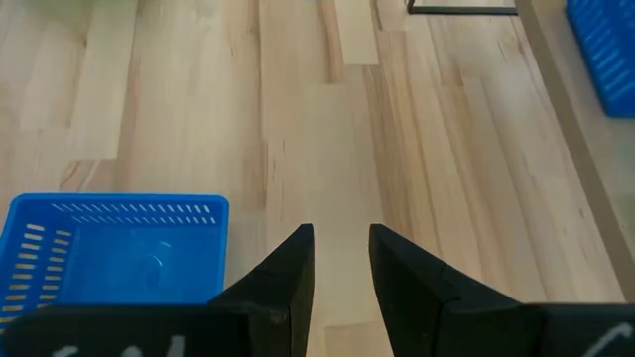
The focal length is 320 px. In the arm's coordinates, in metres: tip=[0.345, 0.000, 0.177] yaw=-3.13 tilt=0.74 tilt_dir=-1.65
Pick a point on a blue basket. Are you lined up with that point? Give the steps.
Blue basket: pixel (600, 18)
Going straight down, the gripper lands at: (311, 281)
Error right in the image ≈ 0.154 m
Error up in the image ≈ 0.133 m
Image right, in the arm's axes = (cos(yaw), sin(yaw)) = (cos(-3.13), sin(-3.13)) = (-1.000, -0.012)
Image up, in the arm's axes = (-sin(yaw), cos(yaw)) = (0.012, -1.000)
Move = error right × image right + error up × image up = 0.154 × (-1.000, -0.012) + 0.133 × (0.012, -1.000) = (-0.152, -0.135) m
Target = tip + move = (0.345, 0.000) + (-0.152, -0.135) = (0.193, -0.135) m
Length of the move = √((-0.152)² + (-0.135)²) = 0.203 m
Lined up (within 0.02 m)? 0.203 ≥ 0.02, so no
